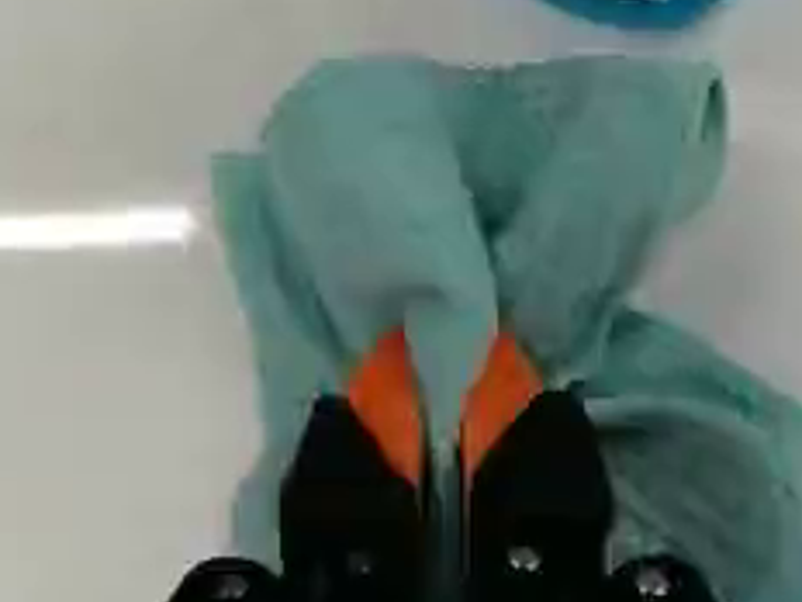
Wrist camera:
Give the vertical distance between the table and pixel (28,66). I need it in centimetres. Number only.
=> 0.0
